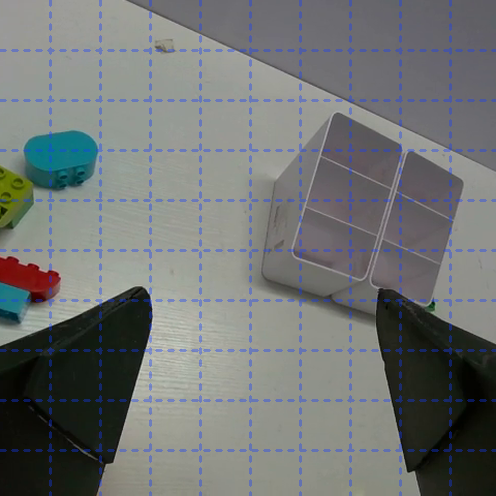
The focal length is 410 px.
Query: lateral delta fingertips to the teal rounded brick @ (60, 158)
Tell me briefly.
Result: It comes to 19.6 centimetres left.
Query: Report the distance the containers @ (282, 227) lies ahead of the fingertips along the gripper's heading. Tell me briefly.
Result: Looks like 21.8 centimetres.
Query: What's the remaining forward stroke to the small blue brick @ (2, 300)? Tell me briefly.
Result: That'd be 8.5 centimetres.
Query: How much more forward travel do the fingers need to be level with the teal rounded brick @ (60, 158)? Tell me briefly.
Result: 21.9 centimetres or so.
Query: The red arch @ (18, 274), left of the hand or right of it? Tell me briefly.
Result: Should be left.
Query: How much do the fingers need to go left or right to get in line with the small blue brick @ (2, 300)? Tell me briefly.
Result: 20.8 centimetres left.
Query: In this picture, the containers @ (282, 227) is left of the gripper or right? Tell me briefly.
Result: Confirmed: right.
